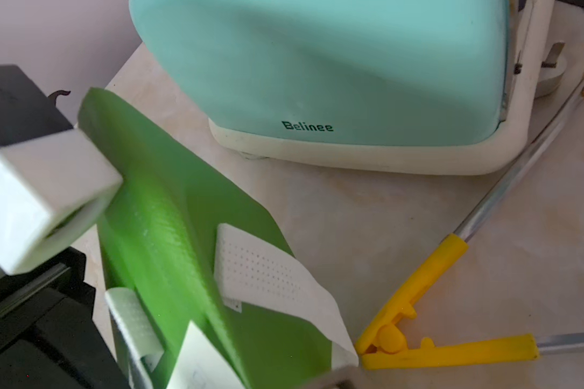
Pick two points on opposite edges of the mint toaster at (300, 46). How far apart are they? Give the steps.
Physical span: about 28.9 cm
Endpoints: (147, 46), (544, 46)
Apparent span = 544 - 147 = 397 px
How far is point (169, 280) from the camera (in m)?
0.116
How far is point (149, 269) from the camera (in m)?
0.122
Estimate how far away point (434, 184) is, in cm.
29.2
